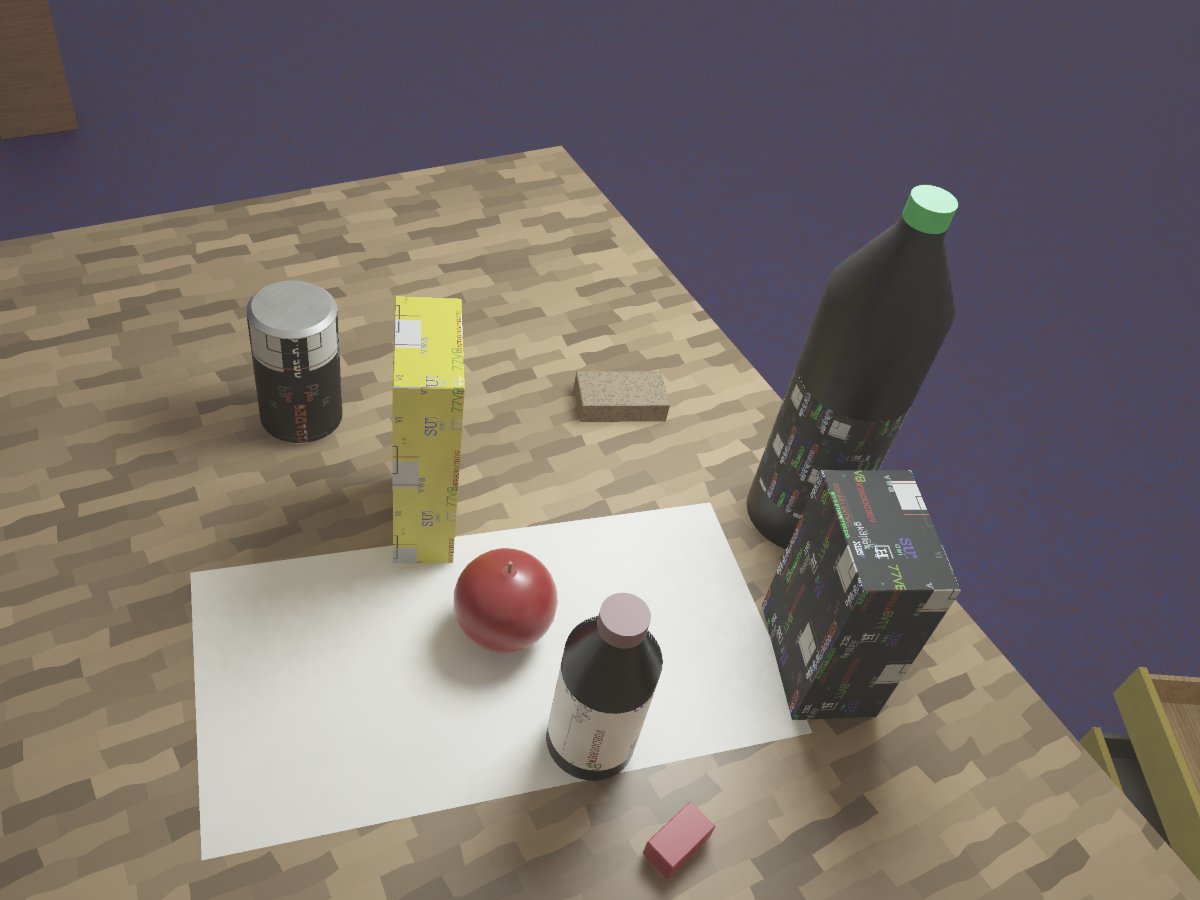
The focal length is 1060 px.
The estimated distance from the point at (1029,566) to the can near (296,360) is 1.681 metres.
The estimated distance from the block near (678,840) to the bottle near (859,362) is 0.332 metres.
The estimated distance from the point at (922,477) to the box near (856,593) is 1.621 metres.
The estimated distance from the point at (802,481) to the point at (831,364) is 0.112 metres.
